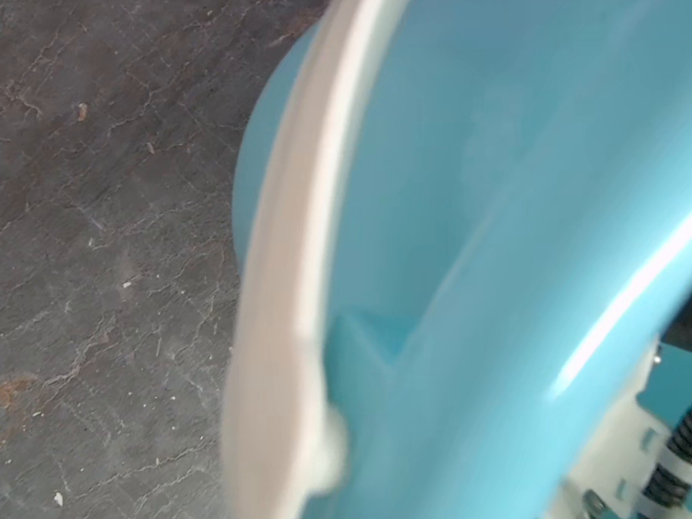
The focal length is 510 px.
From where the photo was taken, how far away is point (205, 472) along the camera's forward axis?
0.286 meters

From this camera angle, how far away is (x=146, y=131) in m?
0.280

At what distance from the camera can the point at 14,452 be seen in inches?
10.90

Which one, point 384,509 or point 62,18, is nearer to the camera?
point 384,509

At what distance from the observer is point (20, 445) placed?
27.7 centimetres

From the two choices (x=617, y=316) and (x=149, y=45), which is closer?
(x=617, y=316)

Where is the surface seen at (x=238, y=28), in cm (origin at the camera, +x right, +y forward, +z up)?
(-6.0, 28.4, 12.3)

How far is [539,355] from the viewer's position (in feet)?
0.170

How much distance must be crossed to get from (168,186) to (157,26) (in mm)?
83

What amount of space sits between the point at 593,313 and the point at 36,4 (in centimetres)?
32.3

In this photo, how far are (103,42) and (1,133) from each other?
0.069m

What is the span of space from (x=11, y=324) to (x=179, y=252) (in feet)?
0.298

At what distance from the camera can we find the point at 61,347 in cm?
27.8

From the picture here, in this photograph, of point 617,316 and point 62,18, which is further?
point 62,18

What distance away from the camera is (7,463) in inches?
10.90

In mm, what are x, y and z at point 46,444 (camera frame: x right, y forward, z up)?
(-155, 278, -89)

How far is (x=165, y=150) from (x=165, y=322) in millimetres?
88

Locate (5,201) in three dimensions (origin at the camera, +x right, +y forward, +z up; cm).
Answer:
(-17.8, 27.4, 3.0)

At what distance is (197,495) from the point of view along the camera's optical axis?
0.286 meters

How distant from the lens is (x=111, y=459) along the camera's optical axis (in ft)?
0.924

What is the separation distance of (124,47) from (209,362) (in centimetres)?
16.8
